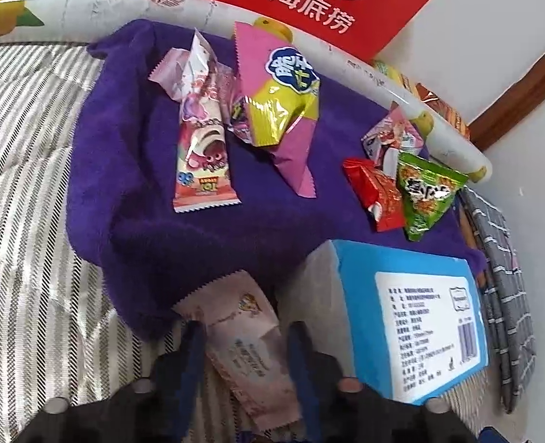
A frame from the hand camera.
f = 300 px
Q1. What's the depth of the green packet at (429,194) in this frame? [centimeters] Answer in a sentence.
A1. Relative to the camera, the green packet at (429,194) sits at a depth of 24.7 cm.

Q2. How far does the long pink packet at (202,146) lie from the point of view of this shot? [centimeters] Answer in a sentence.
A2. The depth of the long pink packet at (202,146) is 15.8 cm.

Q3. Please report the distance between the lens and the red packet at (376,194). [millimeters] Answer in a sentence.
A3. The z-distance from the camera to the red packet at (376,194) is 229 mm.

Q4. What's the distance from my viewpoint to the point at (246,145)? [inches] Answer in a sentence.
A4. The camera is separated from the point at (246,145) by 8.3 in.

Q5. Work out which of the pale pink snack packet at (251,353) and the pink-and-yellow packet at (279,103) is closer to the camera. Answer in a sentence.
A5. Comparing the pale pink snack packet at (251,353) with the pink-and-yellow packet at (279,103), the nearer to the camera is the pale pink snack packet.

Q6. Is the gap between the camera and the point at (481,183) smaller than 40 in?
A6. Yes

